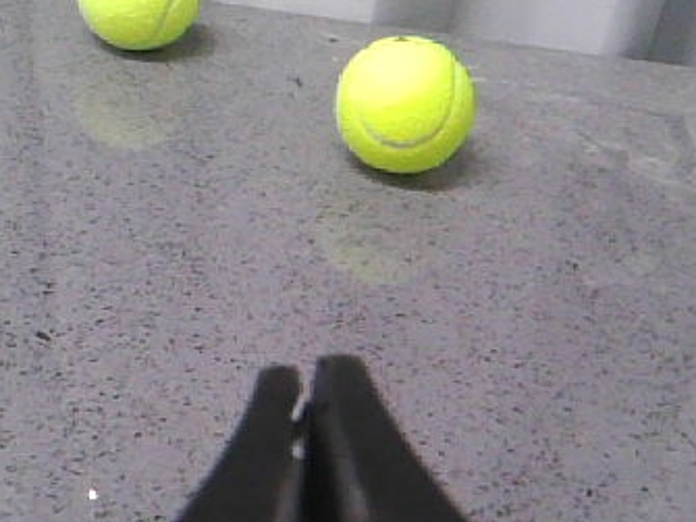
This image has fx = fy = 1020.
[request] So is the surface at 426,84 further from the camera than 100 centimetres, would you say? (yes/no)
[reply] no
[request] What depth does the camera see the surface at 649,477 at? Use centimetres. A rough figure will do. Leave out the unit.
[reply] 35
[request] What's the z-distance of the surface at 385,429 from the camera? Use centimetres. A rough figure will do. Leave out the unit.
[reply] 10
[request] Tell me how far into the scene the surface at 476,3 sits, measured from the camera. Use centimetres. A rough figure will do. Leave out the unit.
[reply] 69
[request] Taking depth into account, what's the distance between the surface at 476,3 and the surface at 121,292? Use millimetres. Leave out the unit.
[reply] 395
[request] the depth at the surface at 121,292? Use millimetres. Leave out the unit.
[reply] 386
